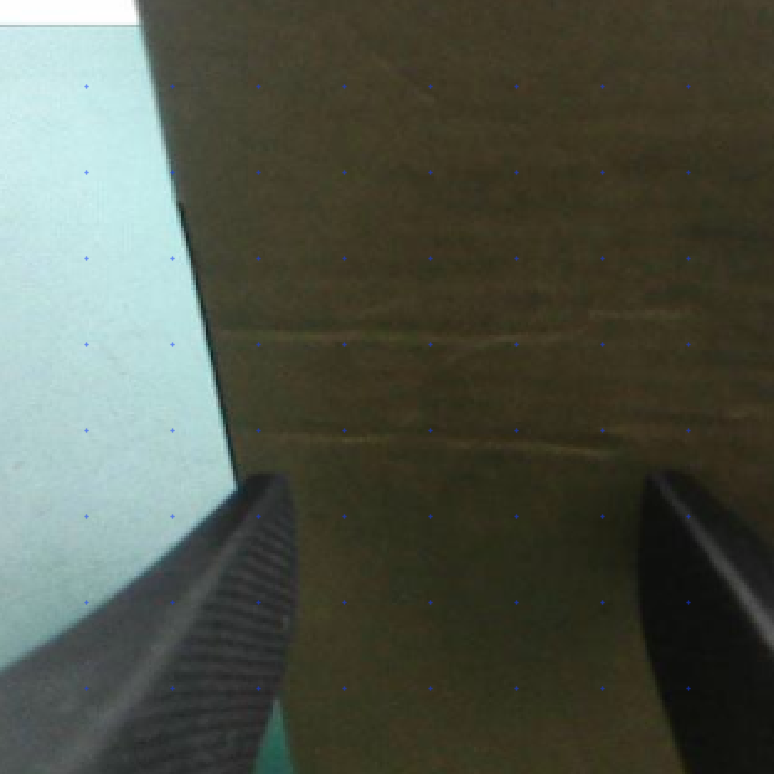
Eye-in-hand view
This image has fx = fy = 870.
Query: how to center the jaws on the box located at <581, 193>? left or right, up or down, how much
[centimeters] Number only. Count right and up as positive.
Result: [+1.3, +4.6]
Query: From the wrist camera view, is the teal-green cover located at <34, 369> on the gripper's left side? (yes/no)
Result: yes
